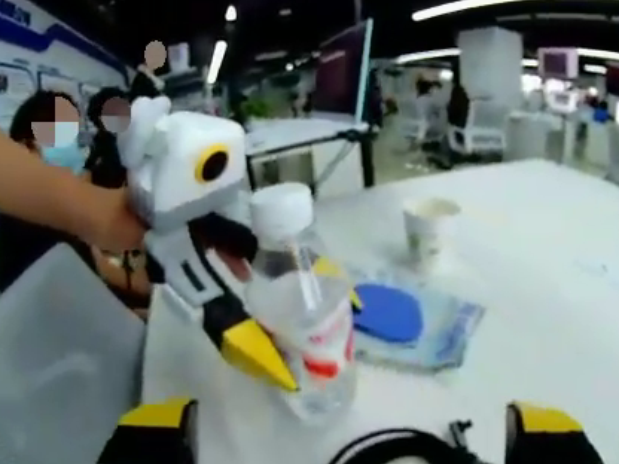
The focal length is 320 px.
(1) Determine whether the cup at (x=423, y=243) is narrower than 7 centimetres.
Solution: Yes
